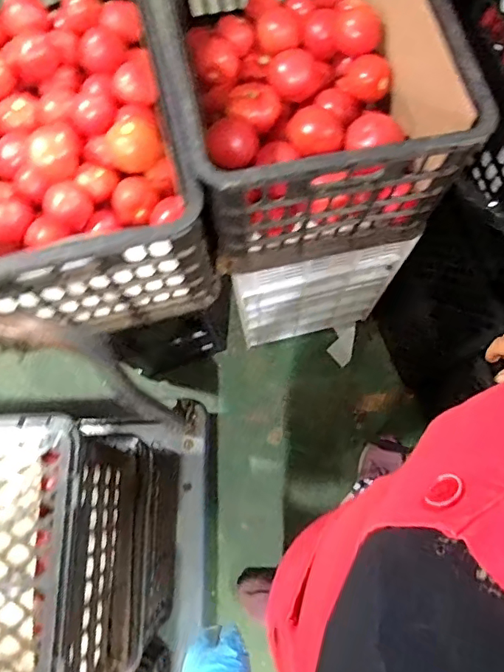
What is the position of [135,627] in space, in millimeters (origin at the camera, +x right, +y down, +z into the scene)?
(-172, 434, 813)

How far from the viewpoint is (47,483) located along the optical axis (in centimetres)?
59.3

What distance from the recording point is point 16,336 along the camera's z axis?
51.6cm

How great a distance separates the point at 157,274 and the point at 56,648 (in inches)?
15.78

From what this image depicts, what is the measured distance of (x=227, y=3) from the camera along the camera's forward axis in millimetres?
825

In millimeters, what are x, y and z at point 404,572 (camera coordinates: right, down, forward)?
(73, 112, 249)

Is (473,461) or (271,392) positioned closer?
(473,461)

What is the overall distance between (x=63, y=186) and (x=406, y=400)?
0.999 meters

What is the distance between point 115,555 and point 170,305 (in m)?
0.373

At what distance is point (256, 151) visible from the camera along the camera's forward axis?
2.284 feet

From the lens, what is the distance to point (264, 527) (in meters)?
1.264

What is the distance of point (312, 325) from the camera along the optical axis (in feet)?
4.178

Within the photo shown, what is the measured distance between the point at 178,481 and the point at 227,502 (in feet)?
0.684

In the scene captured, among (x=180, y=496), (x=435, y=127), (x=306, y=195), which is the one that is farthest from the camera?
(x=180, y=496)

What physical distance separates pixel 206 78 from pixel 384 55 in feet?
0.876

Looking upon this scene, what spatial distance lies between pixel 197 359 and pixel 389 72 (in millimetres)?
826

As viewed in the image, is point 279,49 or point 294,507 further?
point 294,507

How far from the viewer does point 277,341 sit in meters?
1.339

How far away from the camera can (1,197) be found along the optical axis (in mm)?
648

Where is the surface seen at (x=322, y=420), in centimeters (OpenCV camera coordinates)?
(17.7, 20.8, 127.9)

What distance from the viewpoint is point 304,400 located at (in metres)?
1.290

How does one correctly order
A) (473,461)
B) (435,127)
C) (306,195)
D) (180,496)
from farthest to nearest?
(180,496) > (435,127) > (306,195) > (473,461)

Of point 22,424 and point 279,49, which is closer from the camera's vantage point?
point 22,424
